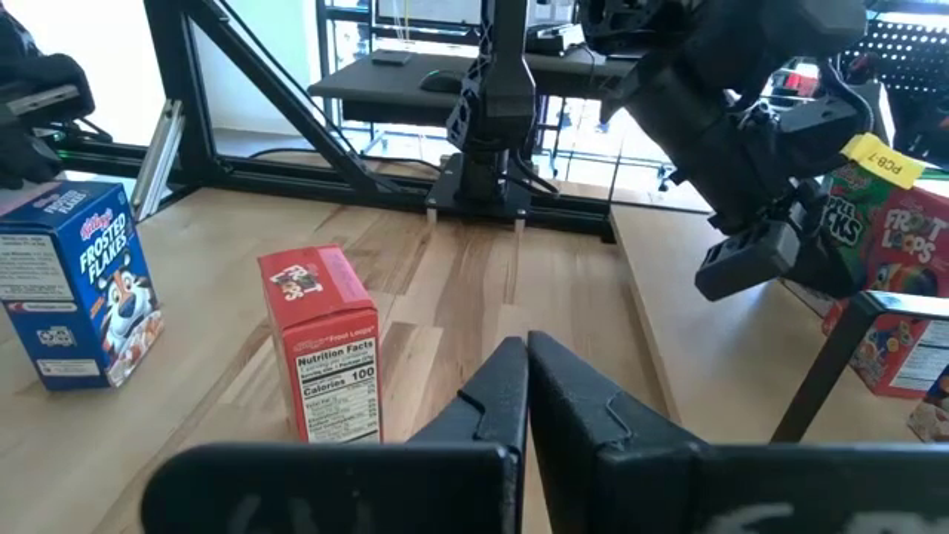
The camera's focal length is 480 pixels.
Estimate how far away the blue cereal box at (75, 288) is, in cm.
29.8
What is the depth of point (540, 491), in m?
0.279
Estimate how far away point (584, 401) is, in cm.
7.1
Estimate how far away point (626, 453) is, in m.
0.055
